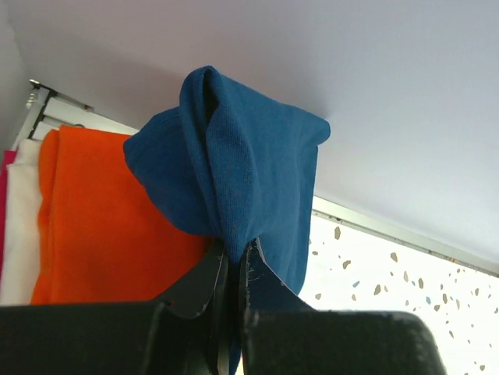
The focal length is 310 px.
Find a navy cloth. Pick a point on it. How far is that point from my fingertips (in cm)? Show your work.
Where the fingertips would meet: pixel (237, 240), depth ≈ 14.8 cm
Navy cloth: pixel (224, 162), depth ≈ 11.9 cm
Forward = object depth - fingertip depth = 11.9 - 14.8 = -2.9 cm
Right of the fingertips ≈ -0.4 cm
Down from the fingertips ≈ -3.5 cm
Total distance = √(forward² + right² + down²) = √((-2.9)² + (-0.4)² + (-3.5)²) = 4.6 cm
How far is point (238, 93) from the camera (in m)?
0.13
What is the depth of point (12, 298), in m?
0.22
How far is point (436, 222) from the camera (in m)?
0.46
